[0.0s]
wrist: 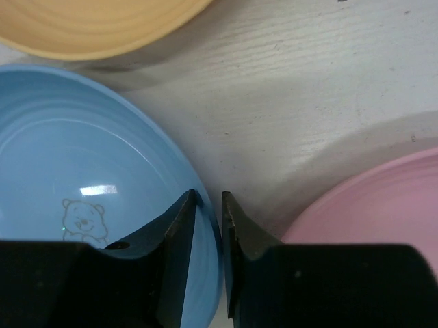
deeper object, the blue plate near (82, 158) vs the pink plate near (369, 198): blue plate
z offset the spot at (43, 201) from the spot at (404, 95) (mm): 45
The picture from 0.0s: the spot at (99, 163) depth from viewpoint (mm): 155
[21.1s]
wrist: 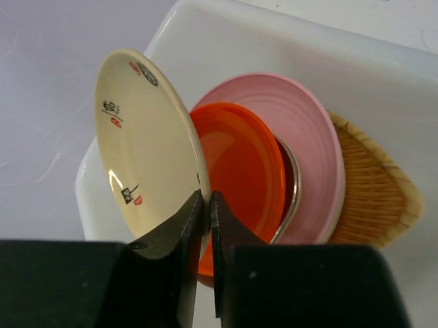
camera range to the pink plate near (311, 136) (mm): 211
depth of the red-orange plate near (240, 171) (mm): 218
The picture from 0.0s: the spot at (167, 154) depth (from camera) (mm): 145
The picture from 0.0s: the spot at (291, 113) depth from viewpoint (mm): 136
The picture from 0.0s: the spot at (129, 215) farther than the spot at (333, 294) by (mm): 133
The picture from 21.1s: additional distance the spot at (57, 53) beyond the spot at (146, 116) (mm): 185
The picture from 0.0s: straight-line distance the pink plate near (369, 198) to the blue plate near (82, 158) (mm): 159
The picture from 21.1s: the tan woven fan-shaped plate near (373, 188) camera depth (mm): 196
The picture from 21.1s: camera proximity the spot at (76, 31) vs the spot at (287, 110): spot at (287, 110)
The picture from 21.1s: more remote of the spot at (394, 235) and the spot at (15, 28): spot at (15, 28)
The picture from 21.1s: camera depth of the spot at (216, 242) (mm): 83
